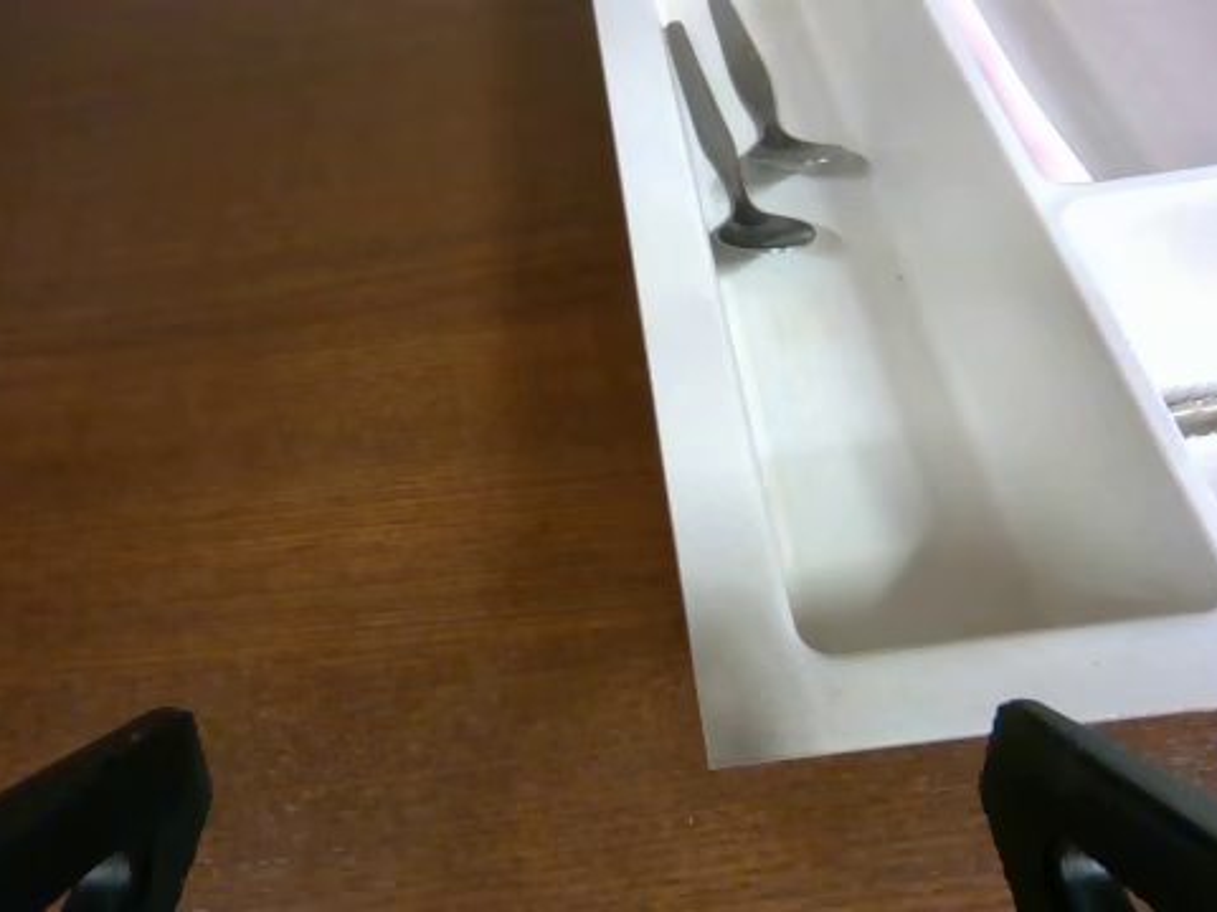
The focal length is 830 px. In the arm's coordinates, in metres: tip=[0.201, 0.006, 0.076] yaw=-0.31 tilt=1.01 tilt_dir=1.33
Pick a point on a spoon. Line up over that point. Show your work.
Spoon: at (764, 231)
Going straight down, the gripper lands at: (645, 842)
Offset right in the image ≈ 0.041 m
Offset up in the image ≈ 0.168 m
Image right, in the arm's axes = (cos(yaw), sin(yaw)) = (cos(-0.31), sin(-0.31)) = (0.952, -0.305)
Image up, in the arm's axes = (-sin(yaw), cos(yaw)) = (0.305, 0.952)
Move = offset right * image right + offset up * image up = 0.041 * (0.952, -0.305) + 0.168 * (0.305, 0.952) = (0.090, 0.147) m
Goal = tip + move = (0.201, 0.006) + (0.090, 0.147) = (0.291, 0.153) m
Length of the move = sqrt(0.090^2 + 0.147^2) = 0.172 m
Already lined up (within 0.02 m)? 0.172 >= 0.02, so no
